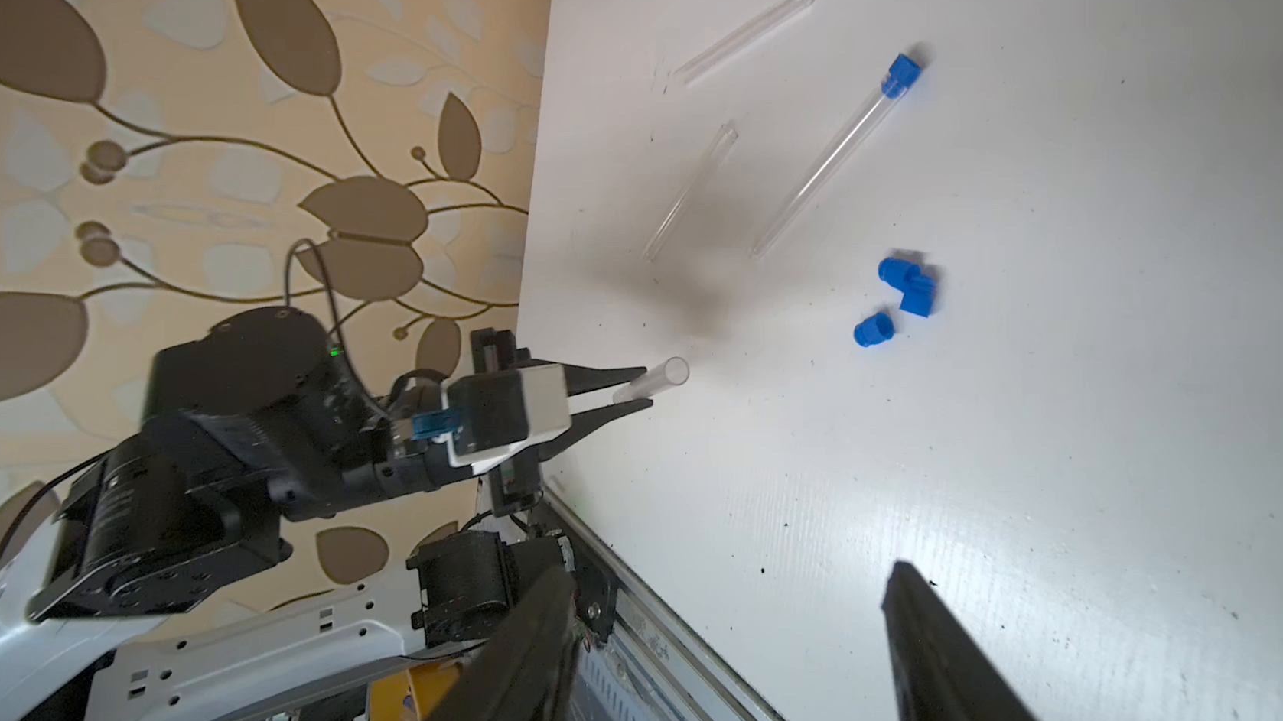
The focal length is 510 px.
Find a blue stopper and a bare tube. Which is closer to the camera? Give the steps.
Blue stopper: pixel (875, 331), depth ≈ 30.1 cm
Bare tube: pixel (727, 134), depth ≈ 42.3 cm
Comparison: 30.1 < 42.3
Closer: blue stopper
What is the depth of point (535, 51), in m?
0.75
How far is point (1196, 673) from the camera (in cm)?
20.0
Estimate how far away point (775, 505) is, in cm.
35.9
